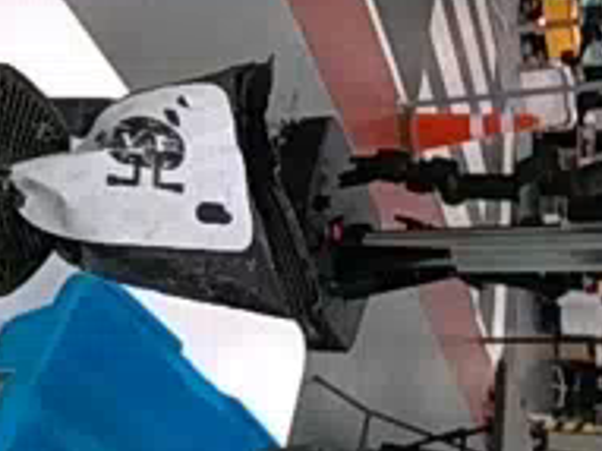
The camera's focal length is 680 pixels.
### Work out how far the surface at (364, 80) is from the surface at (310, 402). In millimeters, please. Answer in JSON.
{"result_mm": 1623}

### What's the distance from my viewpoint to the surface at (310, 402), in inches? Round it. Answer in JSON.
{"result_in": 109}

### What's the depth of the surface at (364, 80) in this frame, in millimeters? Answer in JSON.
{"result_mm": 3453}

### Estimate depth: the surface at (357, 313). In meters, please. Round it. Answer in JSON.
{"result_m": 2.21}

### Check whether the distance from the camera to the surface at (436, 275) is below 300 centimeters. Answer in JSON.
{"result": true}

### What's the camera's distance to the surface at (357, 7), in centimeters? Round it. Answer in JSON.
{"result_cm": 341}

